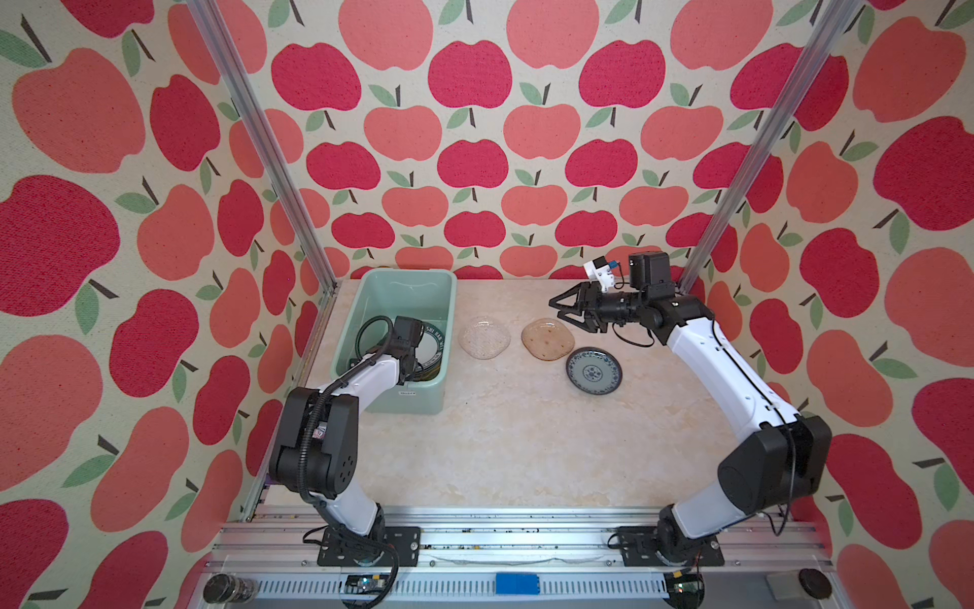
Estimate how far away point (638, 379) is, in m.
1.008
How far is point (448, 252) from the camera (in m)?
1.189
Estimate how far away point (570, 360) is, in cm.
103.4
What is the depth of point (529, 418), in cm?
93.9
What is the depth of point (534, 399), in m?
0.970
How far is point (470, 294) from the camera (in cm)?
120.8
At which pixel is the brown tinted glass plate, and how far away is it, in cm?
(550, 339), 109.4 cm
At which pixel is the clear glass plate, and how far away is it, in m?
(484, 338), 1.096 m
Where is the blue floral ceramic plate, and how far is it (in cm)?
(594, 370), 102.2 cm
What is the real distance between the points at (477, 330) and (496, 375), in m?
0.166
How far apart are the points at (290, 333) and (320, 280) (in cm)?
25.4
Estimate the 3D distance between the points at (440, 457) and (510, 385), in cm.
25.7
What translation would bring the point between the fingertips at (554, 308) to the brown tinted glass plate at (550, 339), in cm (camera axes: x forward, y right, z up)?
32.4, 4.5, -8.3
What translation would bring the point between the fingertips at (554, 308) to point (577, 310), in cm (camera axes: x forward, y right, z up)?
-7.9, 2.7, -0.6
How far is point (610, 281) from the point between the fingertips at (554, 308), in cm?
12.1
